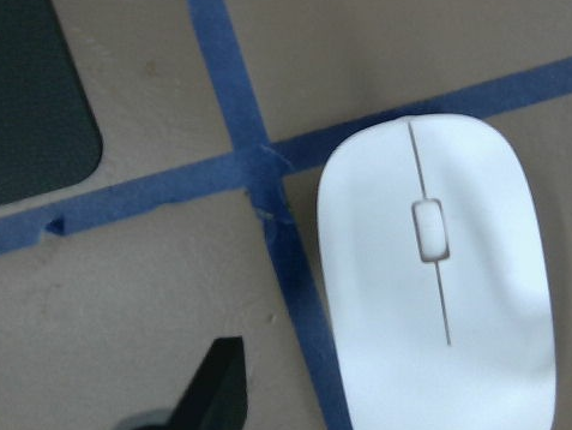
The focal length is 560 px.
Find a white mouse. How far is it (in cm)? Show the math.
Location: (432, 248)
Endpoints: (328, 296), (544, 265)
Size in the image = sqrt((544 - 328)**2 + (296 - 265)**2) = 218 px
Physical size ~ 5.8 cm
Depth = focal length * physical size / size in the image = 560 * 5.8 / 218 = 14.9 cm
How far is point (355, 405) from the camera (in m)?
0.15
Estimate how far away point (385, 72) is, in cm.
15.4
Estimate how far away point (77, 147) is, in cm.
15.0
